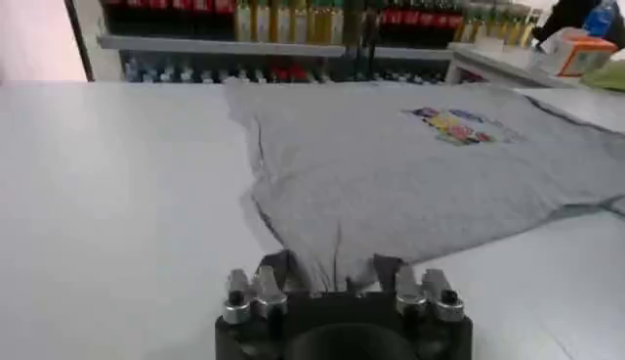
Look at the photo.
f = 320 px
### Could you check which is nearer to the camera, the point at (63, 45) or the shirt at pixel (410, 176)?
Looks like the shirt at pixel (410, 176).

### At what distance from the camera does the point at (193, 102) appear?
About 0.483 m.

### Order the point at (55, 20) and the point at (471, 276) by distance to the camera: which is closest?
Going with the point at (471, 276).

### Distance to the point at (245, 170) exceeds distance to the point at (528, 306) by how much?
by 0.113 m

### What's the depth to the point at (576, 188)?
0.361 m, roughly.

